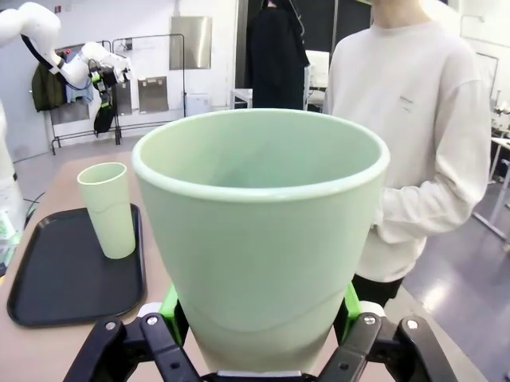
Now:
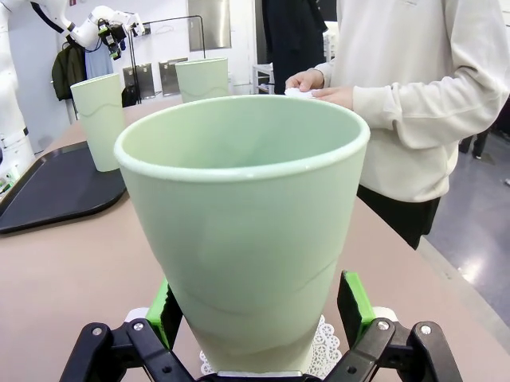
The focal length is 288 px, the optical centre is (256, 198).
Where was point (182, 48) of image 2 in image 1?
[161, 66]
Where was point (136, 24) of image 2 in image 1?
[127, 69]
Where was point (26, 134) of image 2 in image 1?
[15, 179]
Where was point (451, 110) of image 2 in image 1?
[426, 214]
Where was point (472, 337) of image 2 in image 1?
out of view
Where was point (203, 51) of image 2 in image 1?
[182, 70]
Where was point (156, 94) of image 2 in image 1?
[133, 111]
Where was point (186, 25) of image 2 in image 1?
[167, 43]
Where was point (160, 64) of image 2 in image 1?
[139, 81]
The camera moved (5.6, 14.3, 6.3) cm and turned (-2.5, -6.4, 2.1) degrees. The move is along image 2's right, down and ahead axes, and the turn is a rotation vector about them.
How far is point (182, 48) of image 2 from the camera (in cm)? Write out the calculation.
Match in image 1: (161, 66)
Lens distortion: too large to triangulate
Depth by eye ≈ 359.4 cm
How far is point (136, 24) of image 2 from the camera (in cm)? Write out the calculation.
Match in image 1: (127, 69)
Lens distortion: too large to triangulate
Depth by eye ≈ 81.5 cm
